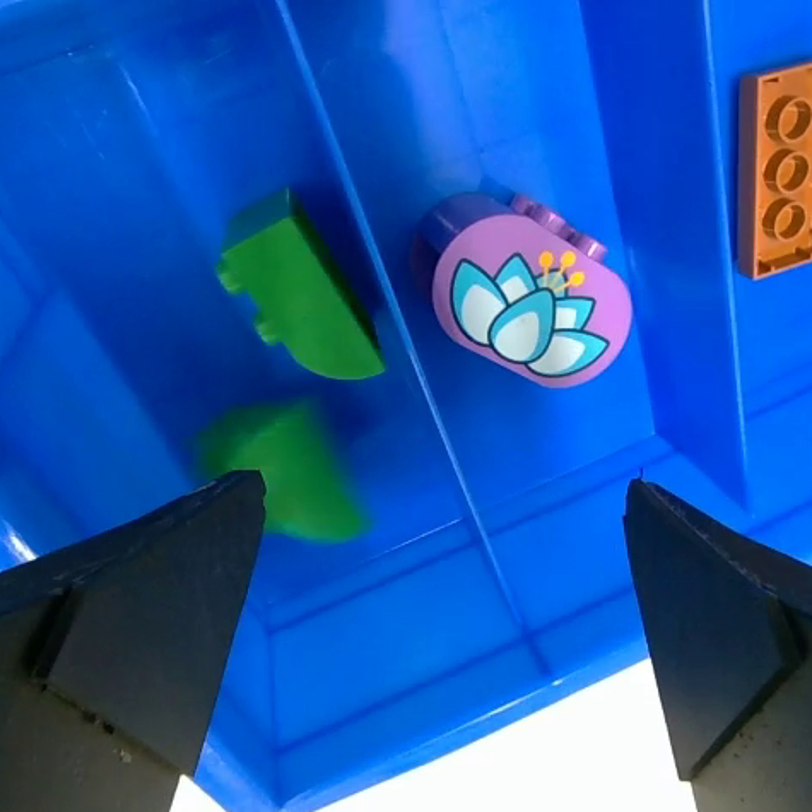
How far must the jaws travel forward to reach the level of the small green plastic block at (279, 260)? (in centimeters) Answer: Projected onto the approach axis, the distance from the fingertips to the small green plastic block at (279, 260) comes to 4.8 centimeters.
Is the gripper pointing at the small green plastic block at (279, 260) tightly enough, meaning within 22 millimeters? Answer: No.
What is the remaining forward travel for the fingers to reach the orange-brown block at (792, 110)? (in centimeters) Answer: The approach depth from the fingertips to the orange-brown block at (792, 110) is about 12.5 centimeters.
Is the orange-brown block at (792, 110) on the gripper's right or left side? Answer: In this image, the orange-brown block at (792, 110) sits on the gripper's right.
